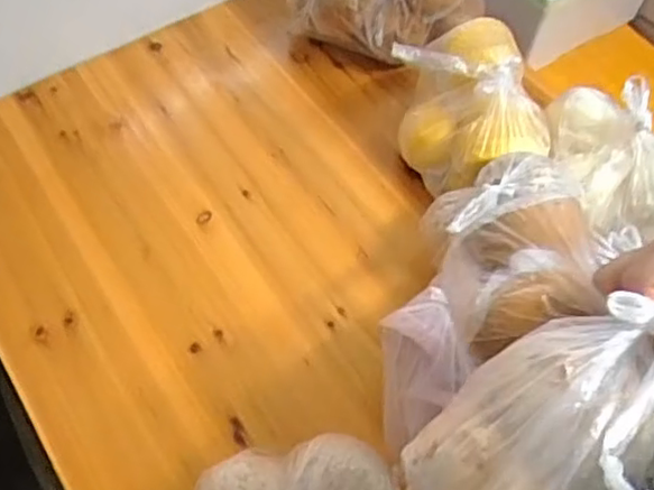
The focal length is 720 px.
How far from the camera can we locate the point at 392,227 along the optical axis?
2.763 feet

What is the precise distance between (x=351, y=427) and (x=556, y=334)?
36.9 centimetres

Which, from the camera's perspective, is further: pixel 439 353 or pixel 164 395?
pixel 164 395

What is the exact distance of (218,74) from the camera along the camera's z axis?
97.1 centimetres

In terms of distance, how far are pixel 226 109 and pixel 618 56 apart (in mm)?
669

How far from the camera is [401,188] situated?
2.837 ft

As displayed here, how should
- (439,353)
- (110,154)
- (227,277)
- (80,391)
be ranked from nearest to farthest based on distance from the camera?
(439,353) < (80,391) < (227,277) < (110,154)

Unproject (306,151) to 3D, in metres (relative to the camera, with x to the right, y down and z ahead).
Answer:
(-0.025, -0.117, 0.900)

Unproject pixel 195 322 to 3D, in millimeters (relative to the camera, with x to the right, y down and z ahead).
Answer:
(-140, 83, 767)

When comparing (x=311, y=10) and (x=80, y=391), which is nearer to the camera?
(x=80, y=391)

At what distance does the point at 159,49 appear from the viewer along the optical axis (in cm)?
98.3

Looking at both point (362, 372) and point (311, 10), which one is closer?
point (362, 372)

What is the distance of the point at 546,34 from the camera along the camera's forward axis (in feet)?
3.473

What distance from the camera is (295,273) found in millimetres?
822

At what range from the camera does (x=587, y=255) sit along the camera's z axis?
44.4 centimetres

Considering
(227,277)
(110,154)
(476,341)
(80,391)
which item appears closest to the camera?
(476,341)

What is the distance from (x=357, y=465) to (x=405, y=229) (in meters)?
0.311

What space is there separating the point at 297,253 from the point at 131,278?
190 mm

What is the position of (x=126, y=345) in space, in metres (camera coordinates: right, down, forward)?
(-0.212, 0.107, 0.755)

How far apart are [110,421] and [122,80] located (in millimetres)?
465

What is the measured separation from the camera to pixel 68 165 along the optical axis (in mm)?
869

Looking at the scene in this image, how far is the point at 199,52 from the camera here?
3.243ft

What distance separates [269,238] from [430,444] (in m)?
0.477
